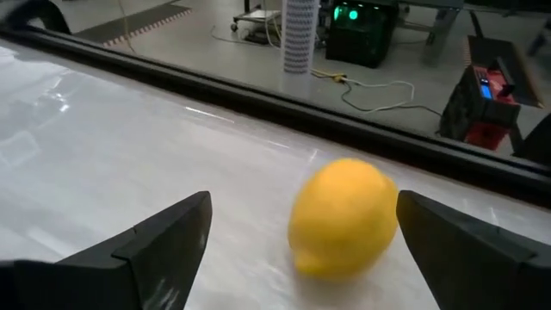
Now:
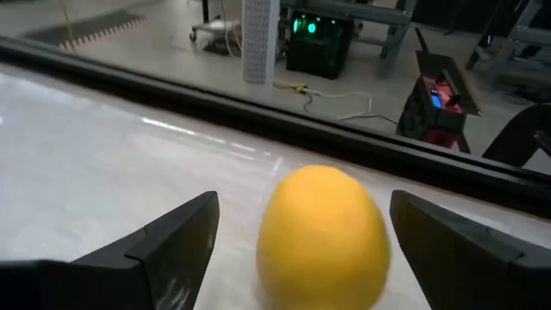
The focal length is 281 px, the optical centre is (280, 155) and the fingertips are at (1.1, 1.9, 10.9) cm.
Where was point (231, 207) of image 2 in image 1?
[270, 191]
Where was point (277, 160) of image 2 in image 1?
[313, 152]
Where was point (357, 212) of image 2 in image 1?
[376, 205]
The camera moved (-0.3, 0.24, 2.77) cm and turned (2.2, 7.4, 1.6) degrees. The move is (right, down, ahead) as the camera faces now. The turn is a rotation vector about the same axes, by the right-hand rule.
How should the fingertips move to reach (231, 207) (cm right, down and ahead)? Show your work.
Match in image 1: (270, 191)
Lens distortion: small
Corrected for the turn = (270, 191) rotated by (-2.2, -7.4, -1.6) degrees = (234, 203)
Shift in y = 203 - 207 = -4 px, too small to triangulate
Estimated depth ~ 16.0 cm
Right of the camera = (x - centre x) * depth / focal length = (231 - 280) * 16.0 / 281 = -2.8 cm
Down from the camera = (y - centre y) * depth / focal length = (207 - 155) * 16.0 / 281 = 3.0 cm
From the fingertips = (right, down, depth) - fingertips = (-2.8, 3.0, 16.0) - (1.1, 1.9, 10.9) = (-3.9, 1.1, 5.1) cm
Between the fingers? no
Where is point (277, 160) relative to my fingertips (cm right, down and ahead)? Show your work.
Match in image 1: (313, 152)
Lens distortion: small
Corrected for the turn = (313, 152) rotated by (-2.2, -7.4, -1.6) degrees = (277, 162)
Shift in y = 162 - 160 = 2 px, too small to triangulate
Estimated depth ~ 19.7 cm
Right of the camera = (x - centre x) * depth / focal length = (277 - 280) * 19.7 / 281 = -0.2 cm
Down from the camera = (y - centre y) * depth / focal length = (160 - 155) * 19.7 / 281 = 0.4 cm
From the fingertips = (right, down, depth) - fingertips = (-0.2, 0.4, 19.7) - (1.1, 1.9, 10.9) = (-1.3, -1.5, 8.8) cm
Between the fingers? no
